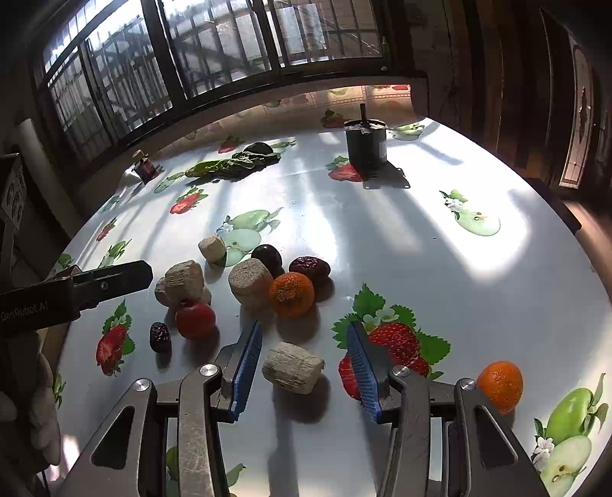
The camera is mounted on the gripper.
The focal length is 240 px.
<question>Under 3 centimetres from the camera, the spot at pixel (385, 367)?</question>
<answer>No</answer>
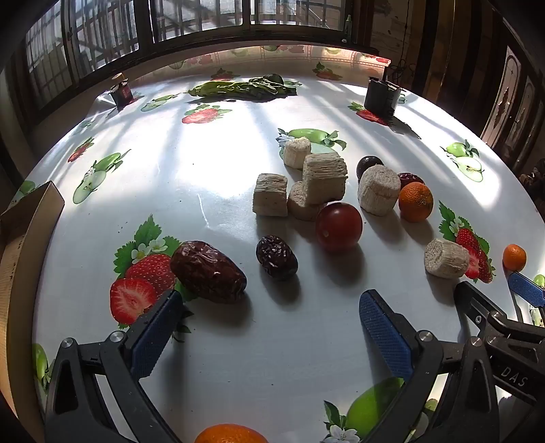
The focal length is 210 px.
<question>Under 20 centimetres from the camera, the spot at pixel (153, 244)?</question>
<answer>Yes</answer>
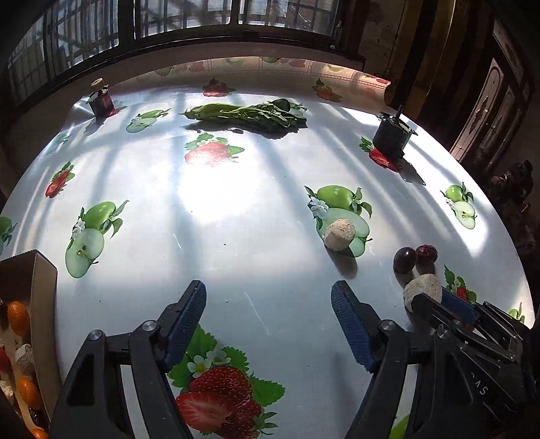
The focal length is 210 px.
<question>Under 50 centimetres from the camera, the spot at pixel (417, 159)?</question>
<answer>Yes</answer>
